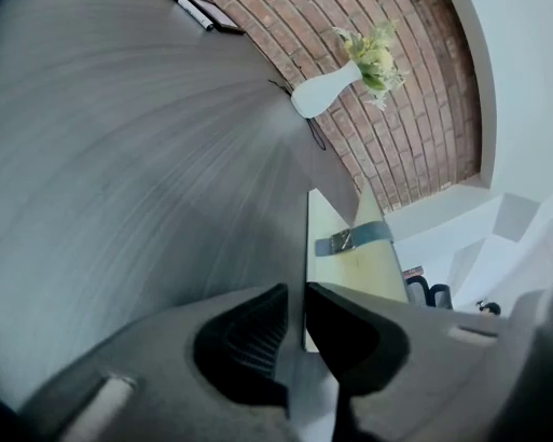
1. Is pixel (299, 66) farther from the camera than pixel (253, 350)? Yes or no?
yes
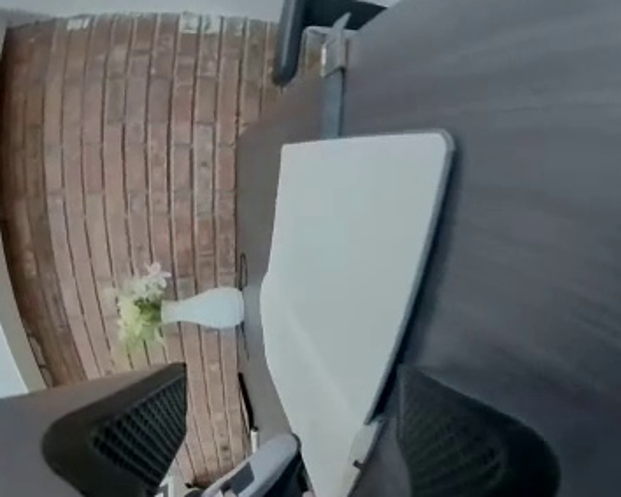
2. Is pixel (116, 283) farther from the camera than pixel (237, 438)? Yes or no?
no
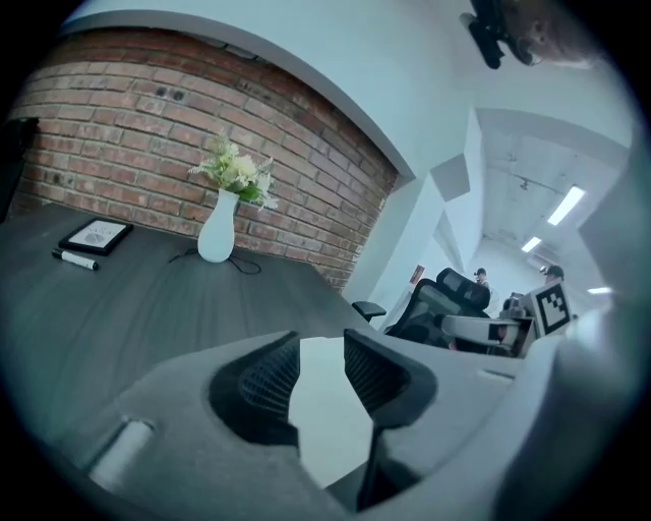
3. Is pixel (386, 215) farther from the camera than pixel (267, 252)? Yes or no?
yes
